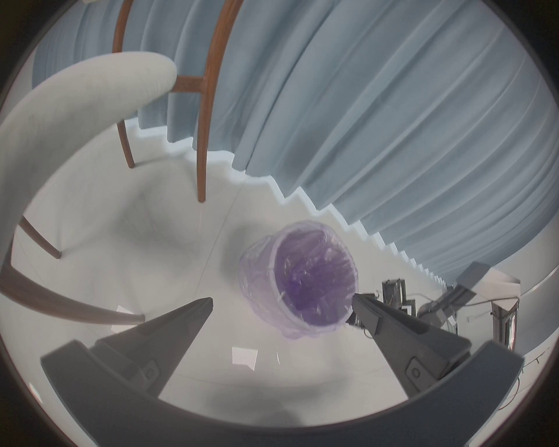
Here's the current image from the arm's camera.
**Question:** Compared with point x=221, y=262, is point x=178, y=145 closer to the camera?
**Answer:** No

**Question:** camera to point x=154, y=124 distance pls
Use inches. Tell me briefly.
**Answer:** The camera depth at point x=154, y=124 is 19.0 inches.

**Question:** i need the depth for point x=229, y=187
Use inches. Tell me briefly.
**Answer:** Point x=229, y=187 lies at roughly 23.1 inches from the camera.

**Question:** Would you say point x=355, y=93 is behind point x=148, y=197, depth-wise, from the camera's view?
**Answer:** No

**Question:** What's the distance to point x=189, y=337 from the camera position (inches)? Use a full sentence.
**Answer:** In this image, the depth of point x=189, y=337 is roughly 2.5 inches.

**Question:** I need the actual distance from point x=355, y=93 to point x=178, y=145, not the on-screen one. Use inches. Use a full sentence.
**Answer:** The vector from point x=355, y=93 to point x=178, y=145 has a length of 28.2 inches.

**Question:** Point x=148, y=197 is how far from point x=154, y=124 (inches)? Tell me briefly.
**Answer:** The estimated distance from point x=148, y=197 to point x=154, y=124 is 15.3 inches.

